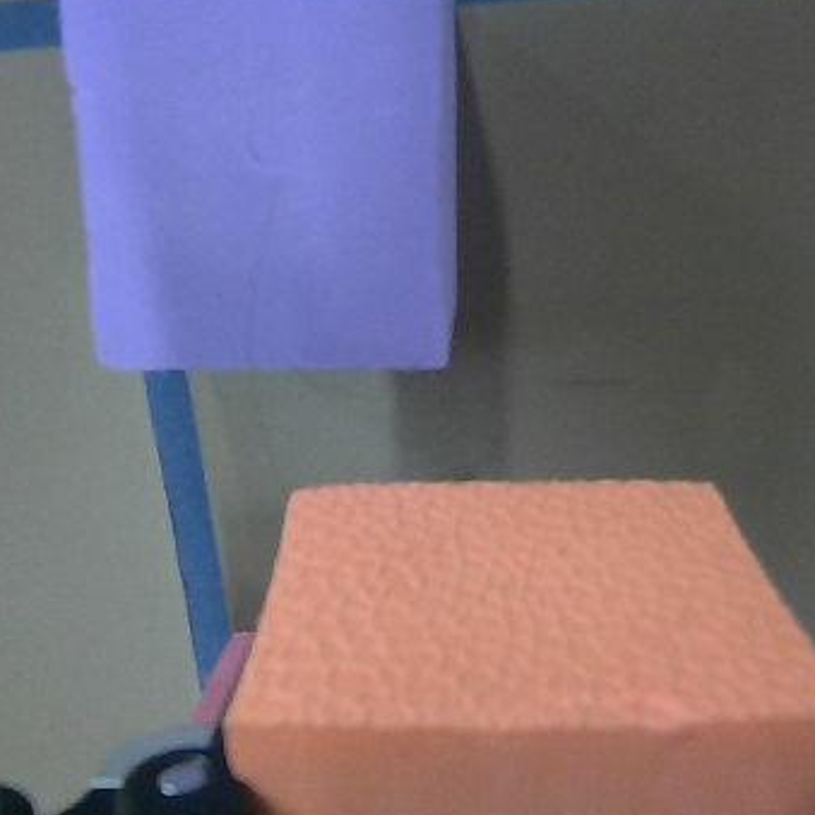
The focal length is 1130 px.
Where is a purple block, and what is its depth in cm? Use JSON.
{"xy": [265, 123], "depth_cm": 17.3}
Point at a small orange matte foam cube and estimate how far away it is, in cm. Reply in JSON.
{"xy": [539, 732], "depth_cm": 11.0}
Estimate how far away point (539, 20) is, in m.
0.226
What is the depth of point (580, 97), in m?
0.230
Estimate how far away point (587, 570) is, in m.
0.136
